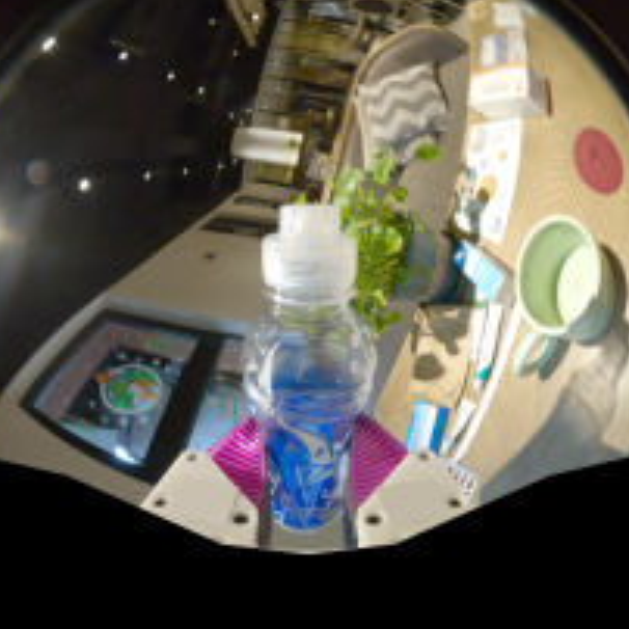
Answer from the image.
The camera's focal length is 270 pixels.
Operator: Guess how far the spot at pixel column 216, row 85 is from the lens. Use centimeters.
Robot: 309.5 centimeters
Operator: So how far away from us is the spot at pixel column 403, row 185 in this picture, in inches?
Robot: 45.2 inches
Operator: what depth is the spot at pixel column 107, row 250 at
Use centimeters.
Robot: 218.8 centimeters
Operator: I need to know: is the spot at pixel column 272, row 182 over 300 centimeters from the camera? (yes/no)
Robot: Yes
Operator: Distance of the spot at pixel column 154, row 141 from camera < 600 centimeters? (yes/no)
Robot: Yes
